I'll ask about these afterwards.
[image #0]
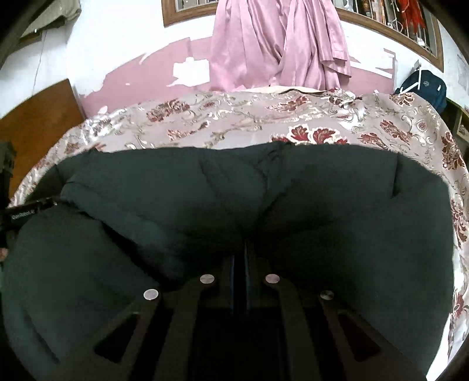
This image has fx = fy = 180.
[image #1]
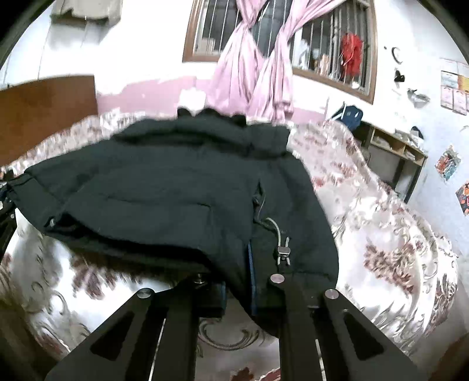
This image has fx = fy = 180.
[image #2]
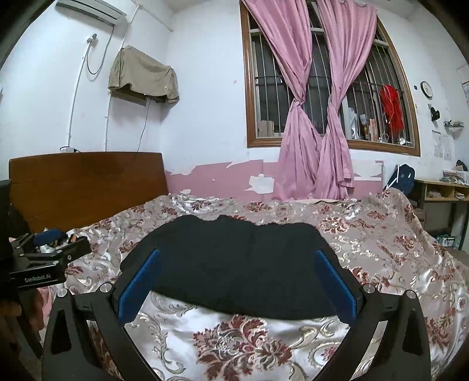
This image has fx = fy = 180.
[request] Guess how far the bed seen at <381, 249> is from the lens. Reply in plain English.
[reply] 44.0 centimeters or so.
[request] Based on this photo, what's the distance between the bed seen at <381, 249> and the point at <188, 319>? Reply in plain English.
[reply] Just about 60.9 centimeters.
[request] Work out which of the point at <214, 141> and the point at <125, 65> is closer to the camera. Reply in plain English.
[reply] The point at <125, 65>, by the look of it.
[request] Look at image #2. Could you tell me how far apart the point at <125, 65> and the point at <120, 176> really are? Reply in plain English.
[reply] roughly 91.8 centimeters
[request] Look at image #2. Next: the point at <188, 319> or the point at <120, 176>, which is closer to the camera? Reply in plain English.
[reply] The point at <188, 319> is in front.
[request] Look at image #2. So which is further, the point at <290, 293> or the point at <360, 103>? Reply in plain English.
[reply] The point at <360, 103> is farther.
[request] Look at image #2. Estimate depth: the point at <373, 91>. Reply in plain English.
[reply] That's 111.9 centimeters.
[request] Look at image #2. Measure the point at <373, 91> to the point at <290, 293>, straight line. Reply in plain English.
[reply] Roughly 189.8 centimeters in a straight line.
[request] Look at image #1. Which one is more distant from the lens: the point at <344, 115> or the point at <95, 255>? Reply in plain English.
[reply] The point at <344, 115>, by depth.
